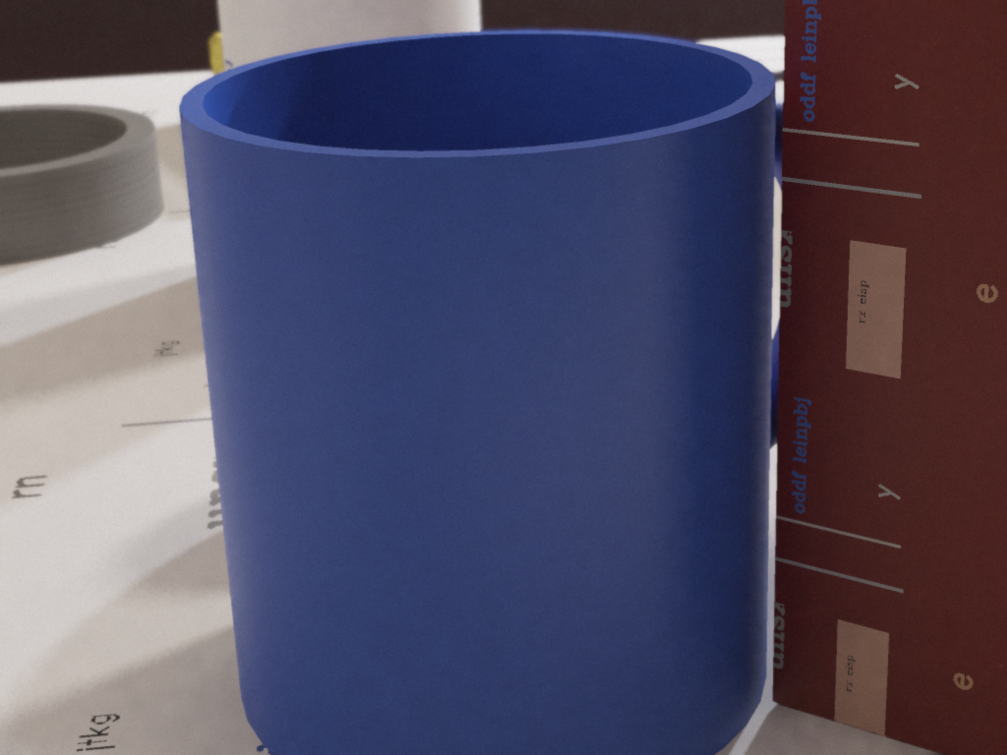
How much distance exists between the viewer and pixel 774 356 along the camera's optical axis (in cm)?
29.7

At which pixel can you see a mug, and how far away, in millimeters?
(492,388), 213 millimeters

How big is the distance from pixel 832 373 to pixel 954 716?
5.0 centimetres

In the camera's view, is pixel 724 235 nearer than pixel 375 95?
Yes

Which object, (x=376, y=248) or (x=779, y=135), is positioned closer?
(x=376, y=248)

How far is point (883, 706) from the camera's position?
24.6 centimetres

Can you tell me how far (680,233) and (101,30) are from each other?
81.1 centimetres

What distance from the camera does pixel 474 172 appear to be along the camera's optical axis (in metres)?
0.203

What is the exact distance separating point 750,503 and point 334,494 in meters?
0.057

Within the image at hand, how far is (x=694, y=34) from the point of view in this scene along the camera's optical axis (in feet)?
3.310

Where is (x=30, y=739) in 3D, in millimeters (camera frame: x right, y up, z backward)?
(-68, -52, -257)

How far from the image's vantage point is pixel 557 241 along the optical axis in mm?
208

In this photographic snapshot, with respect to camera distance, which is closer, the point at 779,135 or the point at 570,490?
the point at 570,490

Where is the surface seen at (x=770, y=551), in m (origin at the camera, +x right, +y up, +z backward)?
(0.045, -0.030, -0.303)

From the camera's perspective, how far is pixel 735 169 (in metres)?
0.220

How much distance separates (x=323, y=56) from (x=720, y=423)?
8.5 centimetres

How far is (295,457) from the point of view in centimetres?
22.5

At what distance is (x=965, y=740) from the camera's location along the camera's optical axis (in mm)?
241
